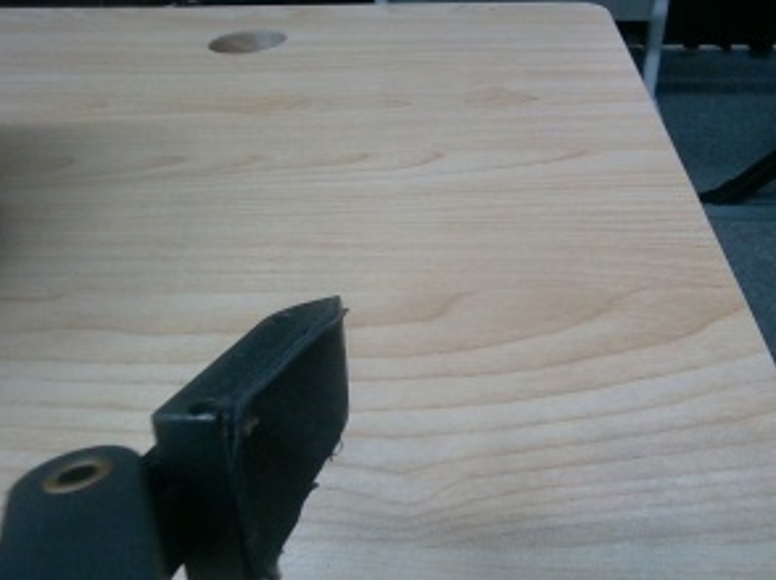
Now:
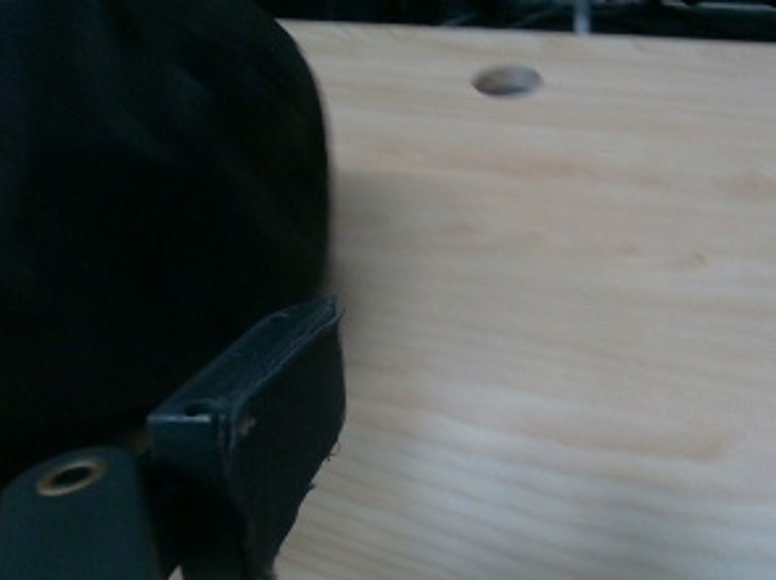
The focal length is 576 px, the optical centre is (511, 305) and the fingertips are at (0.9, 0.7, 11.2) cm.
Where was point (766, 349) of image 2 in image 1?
[502, 217]
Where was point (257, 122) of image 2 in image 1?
out of view
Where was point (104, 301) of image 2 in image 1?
out of view
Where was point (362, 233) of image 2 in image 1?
[39, 176]
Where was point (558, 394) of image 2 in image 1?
[264, 288]
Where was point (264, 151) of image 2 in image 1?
out of view
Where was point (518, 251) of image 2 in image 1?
[234, 172]
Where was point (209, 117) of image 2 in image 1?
out of view
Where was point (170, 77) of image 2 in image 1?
out of view
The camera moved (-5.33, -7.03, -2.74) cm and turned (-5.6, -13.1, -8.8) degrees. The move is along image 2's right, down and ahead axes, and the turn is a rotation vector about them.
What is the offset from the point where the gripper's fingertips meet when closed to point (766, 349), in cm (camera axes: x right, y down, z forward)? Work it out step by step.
Match in image 1: (502, 217)
Lens distortion: small
With the camera's turn undone = (502, 217) rotated by (5.6, 13.1, 8.8) degrees = (655, 165)
Disparity in y = 165 - 349 = -184 px
Pixels from centre = 165 - 305 = -140 px
Depth = (focal length · move down - pixels from centre · move ahead) / disparity = (576 · (-7.03) - (-140) · (-2.74)) / (-184) = (-4049.28 - 383.6) / (-184) = -4432.88 / (-184) = 24.1 cm
Right of the camera = (x - centre x) · depth / focal length = (766 - 511) · 24.1 / 576 = 10.7 cm
Down from the camera = (y - centre y) · depth / focal length = (349 - 305) · 24.1 / 576 = 1.8 cm
From the fingertips = (right, down, depth) - fingertips = (10.7, 1.8, 24.1) - (0.9, 0.7, 11.2) = (9.8, 1.1, 12.9) cm
Between the fingers? no
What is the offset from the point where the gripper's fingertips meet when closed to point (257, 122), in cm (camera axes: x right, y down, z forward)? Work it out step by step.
Match in image 1: out of view, so can't triangulate
Estimated depth ≈ 17.7 cm
Right of the camera = (x - centre x) · depth / focal length = (257 - 511) · 17.7 / 576 = -7.8 cm
Down from the camera = (y - centre y) · depth / focal length = (122 - 305) · 17.7 / 576 = -5.6 cm
From the fingertips = (right, down, depth) - fingertips = (-7.8, -5.6, 17.7) - (0.9, 0.7, 11.2) = (-8.7, -6.3, 6.5) cm
Between the fingers? no
